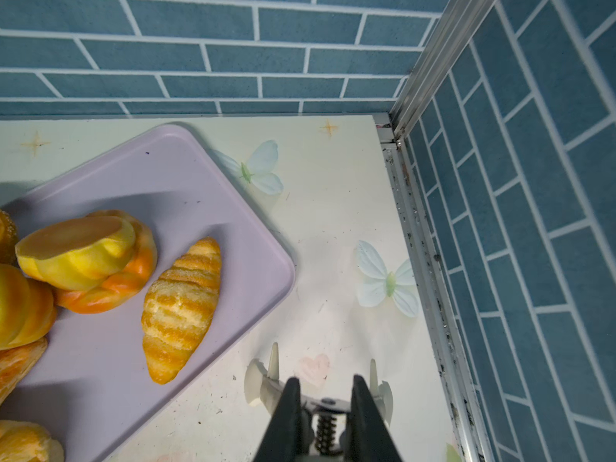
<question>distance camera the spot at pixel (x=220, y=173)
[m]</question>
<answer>Roughly 0.351 m.</answer>
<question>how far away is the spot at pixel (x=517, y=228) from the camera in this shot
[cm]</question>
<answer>26.5 cm.</answer>
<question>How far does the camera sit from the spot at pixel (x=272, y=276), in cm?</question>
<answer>32.2 cm.</answer>
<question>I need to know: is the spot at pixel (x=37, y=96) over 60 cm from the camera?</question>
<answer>No.</answer>
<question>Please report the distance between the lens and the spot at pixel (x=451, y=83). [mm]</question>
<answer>The camera is 335 mm from the spot at pixel (x=451, y=83).</answer>
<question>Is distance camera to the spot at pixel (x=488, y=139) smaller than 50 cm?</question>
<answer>Yes.</answer>
